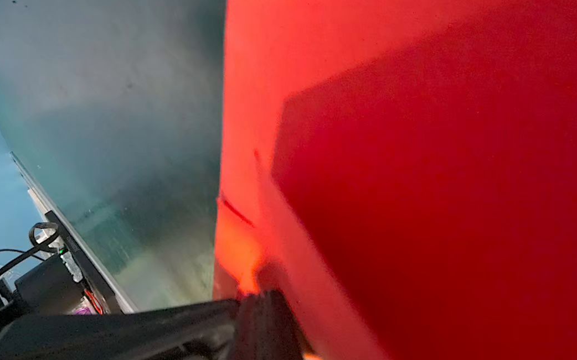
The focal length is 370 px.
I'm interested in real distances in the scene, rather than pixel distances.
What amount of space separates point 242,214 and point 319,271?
0.023 meters

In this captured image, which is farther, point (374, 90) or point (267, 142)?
point (267, 142)

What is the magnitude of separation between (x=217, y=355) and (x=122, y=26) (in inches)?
3.38

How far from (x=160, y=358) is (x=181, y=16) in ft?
0.277

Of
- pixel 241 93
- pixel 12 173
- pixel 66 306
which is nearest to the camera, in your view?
pixel 241 93

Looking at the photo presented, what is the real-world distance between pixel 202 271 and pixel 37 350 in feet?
0.173

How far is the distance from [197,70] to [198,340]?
7.0 cm

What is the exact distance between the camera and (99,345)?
4.03 inches

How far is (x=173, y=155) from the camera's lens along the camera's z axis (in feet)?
0.345

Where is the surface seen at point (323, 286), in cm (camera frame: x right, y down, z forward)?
(0.7, 2.0, 8.3)

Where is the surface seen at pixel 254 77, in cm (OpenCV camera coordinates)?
(-0.6, -1.7, 6.4)

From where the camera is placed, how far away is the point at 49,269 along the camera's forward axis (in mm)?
425

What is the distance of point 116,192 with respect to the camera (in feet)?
0.571

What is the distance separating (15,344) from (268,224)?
8.3 cm

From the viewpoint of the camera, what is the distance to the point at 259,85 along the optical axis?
2.53 inches

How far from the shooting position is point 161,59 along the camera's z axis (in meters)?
0.082

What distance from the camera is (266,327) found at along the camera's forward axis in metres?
0.087

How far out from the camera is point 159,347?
0.337 feet

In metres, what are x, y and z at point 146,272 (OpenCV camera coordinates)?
(-0.079, 0.046, 0.211)

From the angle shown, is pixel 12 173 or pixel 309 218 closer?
pixel 309 218

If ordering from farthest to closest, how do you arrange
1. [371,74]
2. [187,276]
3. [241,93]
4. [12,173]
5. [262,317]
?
[12,173] → [187,276] → [262,317] → [241,93] → [371,74]

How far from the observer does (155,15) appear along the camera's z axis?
7.4 cm

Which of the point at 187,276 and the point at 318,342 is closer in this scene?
the point at 318,342
